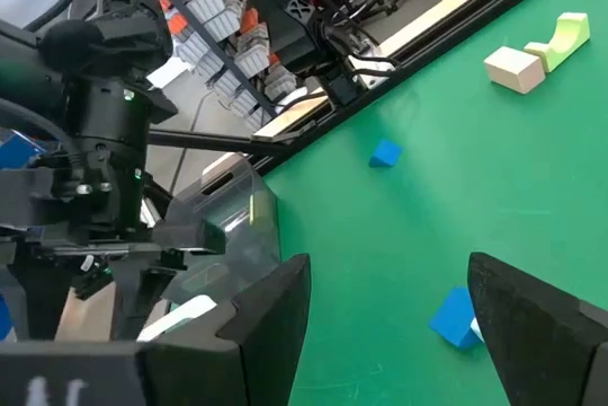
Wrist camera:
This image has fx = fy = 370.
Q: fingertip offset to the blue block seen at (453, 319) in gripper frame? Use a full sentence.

The TCP reaches the blue block seen at (453, 319) after a tool-frame translation of 6.1 centimetres to the right, 11.3 centimetres down and 12.2 centimetres forward.

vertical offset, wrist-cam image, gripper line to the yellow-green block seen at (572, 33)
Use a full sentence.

To bring the jaws onto the yellow-green block seen at (572, 33) vertically in the wrist view, the gripper should travel 9.2 centimetres up.

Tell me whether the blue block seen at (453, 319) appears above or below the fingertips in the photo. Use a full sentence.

The blue block seen at (453, 319) appears below the fingertips in the photo.

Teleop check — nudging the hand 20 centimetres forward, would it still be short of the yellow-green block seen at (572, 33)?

Yes.

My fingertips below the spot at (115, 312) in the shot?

No.

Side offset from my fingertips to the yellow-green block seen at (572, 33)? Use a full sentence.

In the left-right direction, the yellow-green block seen at (572, 33) is displaced from the claw by 22.2 centimetres to the right.

